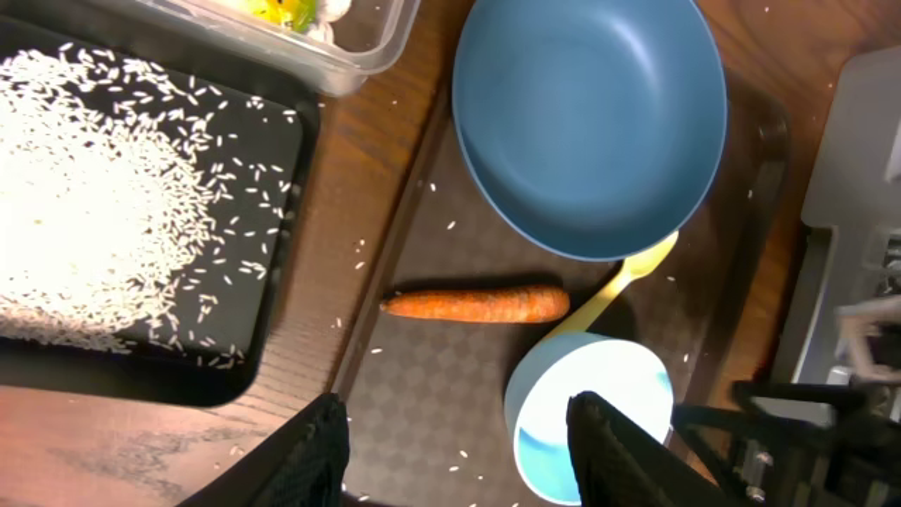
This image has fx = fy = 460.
For the fingertips, which is closer: the pale yellow spoon or the orange carrot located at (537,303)?
1) the pale yellow spoon
2) the orange carrot
2
what's the forward distance to the white-and-light-blue bowl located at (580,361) from the fingertips along the gripper's axis
1) 10.7 inches
2) 15.2 inches
3) 7.5 inches
4) 5.3 inches
3
Where's the white-and-light-blue bowl relative to the claw, left or right?
1) right
2) left
1
